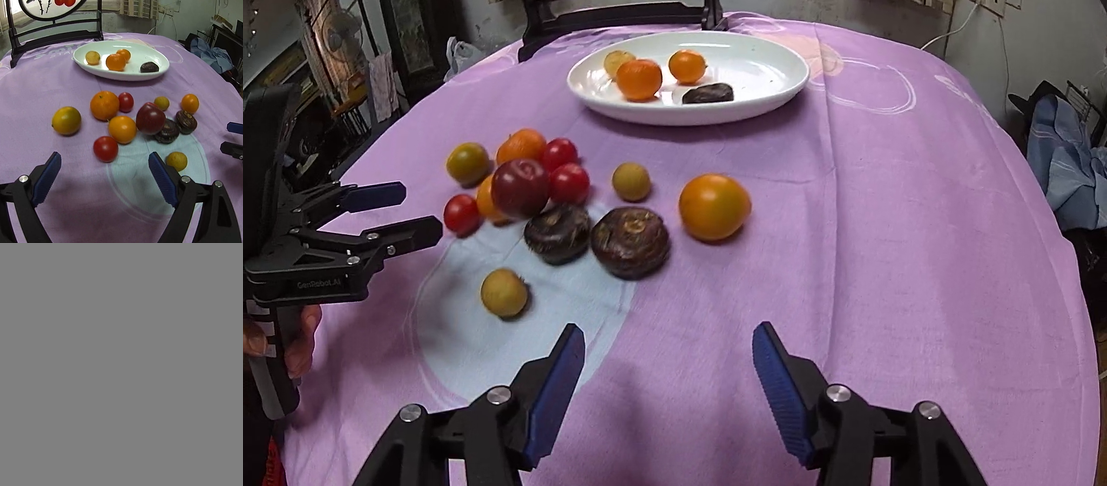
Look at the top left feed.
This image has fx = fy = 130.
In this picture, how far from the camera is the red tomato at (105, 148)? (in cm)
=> 13.9 centimetres or so.
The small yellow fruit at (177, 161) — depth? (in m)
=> Around 0.140 metres.
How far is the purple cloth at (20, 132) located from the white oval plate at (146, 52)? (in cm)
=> That's roughly 39.9 centimetres.
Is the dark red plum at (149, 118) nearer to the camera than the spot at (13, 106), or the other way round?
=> The dark red plum at (149, 118).
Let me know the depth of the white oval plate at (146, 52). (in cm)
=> Close to 36.7 centimetres.
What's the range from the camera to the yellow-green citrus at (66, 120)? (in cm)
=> About 14.9 centimetres from the camera.
